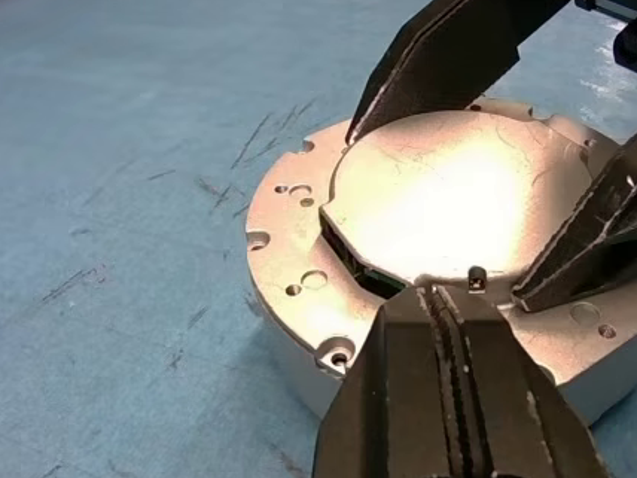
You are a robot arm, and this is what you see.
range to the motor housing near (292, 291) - 118 millimeters.
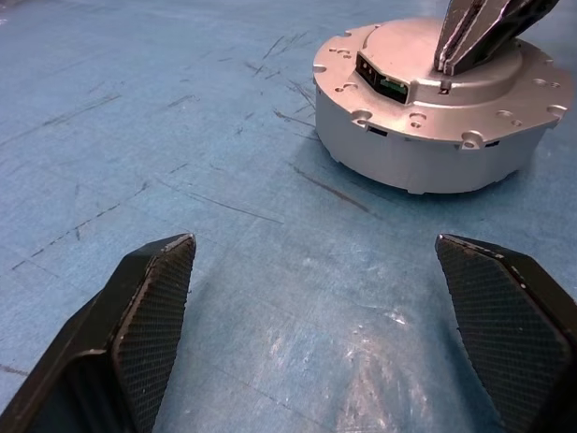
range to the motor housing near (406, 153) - 124 millimeters.
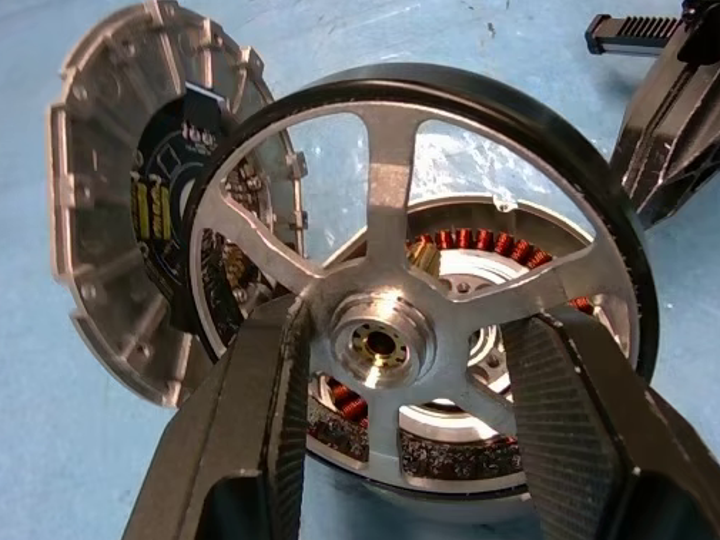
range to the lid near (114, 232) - 105 millimeters.
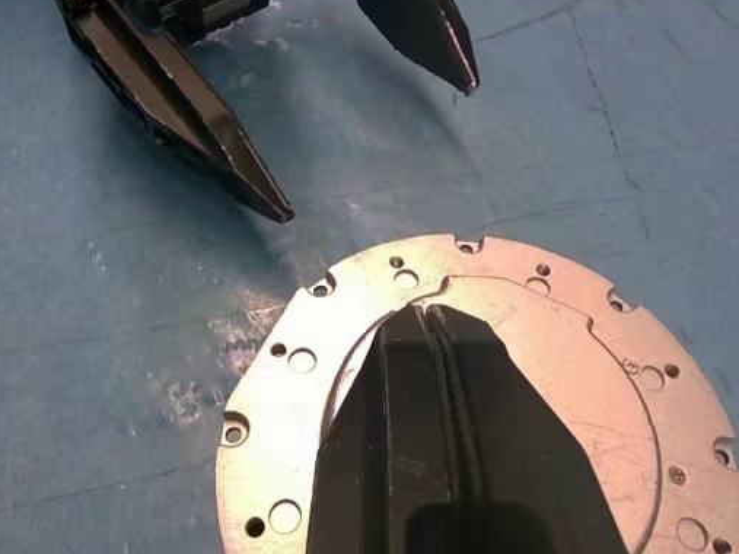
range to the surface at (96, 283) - 157 millimeters.
